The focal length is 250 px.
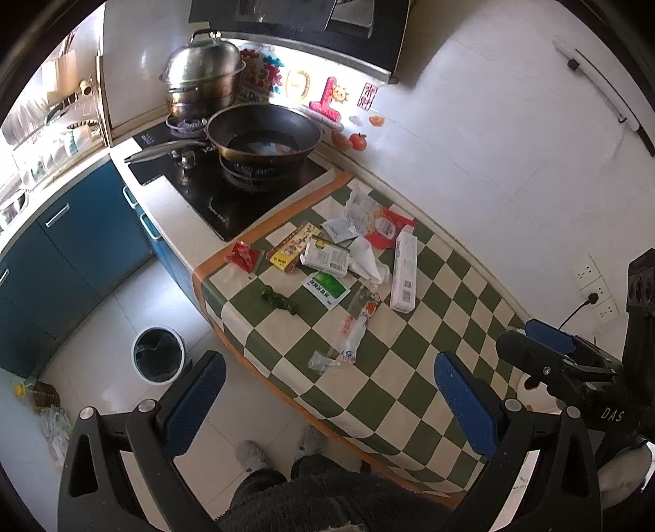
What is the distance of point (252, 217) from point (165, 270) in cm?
92.8

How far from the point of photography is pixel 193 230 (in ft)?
1.667

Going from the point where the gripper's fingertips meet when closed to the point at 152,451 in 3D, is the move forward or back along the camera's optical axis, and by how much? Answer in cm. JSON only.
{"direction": "back", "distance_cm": 8.4}

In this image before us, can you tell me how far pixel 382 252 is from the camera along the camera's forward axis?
614 mm

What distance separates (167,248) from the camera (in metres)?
0.546

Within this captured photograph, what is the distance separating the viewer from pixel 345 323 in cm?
49.1

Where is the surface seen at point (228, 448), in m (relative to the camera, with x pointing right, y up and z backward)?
(-0.439, -0.755, -0.842)

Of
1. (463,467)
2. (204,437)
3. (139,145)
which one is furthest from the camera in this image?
(204,437)

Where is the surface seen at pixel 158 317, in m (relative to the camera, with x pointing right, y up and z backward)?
(-0.851, -0.205, -1.032)

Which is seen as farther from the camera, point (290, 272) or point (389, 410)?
point (290, 272)

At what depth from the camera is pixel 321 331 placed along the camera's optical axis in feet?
1.553

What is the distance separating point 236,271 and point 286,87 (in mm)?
665

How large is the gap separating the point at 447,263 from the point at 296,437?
0.951m

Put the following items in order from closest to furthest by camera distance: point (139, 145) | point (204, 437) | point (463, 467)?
point (463, 467) < point (139, 145) < point (204, 437)

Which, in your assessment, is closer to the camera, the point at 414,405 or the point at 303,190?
the point at 414,405

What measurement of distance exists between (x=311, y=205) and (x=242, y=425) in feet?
3.124

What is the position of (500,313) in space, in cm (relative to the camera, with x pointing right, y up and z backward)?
(53.6, -11.3, -63.4)

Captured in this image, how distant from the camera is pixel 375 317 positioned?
519 mm

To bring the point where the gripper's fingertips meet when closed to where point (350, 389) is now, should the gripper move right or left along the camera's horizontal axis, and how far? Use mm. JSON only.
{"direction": "right", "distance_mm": 42}

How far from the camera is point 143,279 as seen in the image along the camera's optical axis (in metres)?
1.093

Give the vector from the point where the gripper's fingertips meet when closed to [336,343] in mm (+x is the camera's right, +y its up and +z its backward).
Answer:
(17, -93, -336)

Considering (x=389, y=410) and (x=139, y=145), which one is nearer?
(x=389, y=410)

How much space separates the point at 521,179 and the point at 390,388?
573 mm

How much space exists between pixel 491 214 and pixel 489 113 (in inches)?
10.60

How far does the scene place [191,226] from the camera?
511 millimetres

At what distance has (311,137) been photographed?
0.613 meters

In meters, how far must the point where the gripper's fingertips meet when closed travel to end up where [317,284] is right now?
0.387
